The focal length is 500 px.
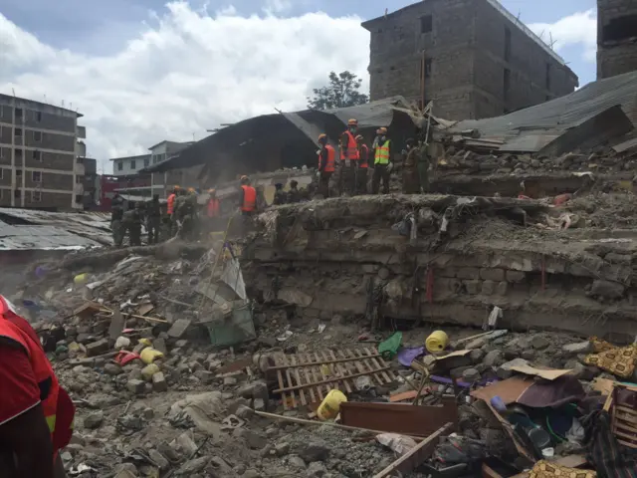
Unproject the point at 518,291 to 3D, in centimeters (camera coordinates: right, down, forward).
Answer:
(264, 69, 663)

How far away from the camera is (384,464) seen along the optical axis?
4426mm

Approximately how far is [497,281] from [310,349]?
2.96 meters

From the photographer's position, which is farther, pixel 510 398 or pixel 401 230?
pixel 401 230

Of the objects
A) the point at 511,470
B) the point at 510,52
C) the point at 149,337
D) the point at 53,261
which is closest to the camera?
the point at 511,470

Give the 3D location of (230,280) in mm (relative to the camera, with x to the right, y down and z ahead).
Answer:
(-1590, 746, 9039)

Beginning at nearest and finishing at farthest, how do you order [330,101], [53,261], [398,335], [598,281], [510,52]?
[598,281]
[398,335]
[53,261]
[510,52]
[330,101]

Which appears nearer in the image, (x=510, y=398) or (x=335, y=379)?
(x=510, y=398)

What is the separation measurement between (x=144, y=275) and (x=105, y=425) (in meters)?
6.34

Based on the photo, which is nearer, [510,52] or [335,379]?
[335,379]

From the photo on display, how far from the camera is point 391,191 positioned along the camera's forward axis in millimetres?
12883

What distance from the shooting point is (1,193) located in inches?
1592

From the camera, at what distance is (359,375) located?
6.41m

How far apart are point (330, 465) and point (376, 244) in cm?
401

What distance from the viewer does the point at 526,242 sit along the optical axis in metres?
6.62

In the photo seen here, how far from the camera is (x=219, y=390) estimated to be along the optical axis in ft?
21.9

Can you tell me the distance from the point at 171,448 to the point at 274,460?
0.98 m

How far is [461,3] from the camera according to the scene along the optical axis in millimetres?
23469

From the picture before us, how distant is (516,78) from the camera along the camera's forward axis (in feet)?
87.3

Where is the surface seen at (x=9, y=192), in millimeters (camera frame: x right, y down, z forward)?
(-25149, -3766, 40750)

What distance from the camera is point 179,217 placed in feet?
46.0

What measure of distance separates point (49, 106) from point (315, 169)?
37.0 meters

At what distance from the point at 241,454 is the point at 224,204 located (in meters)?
11.6
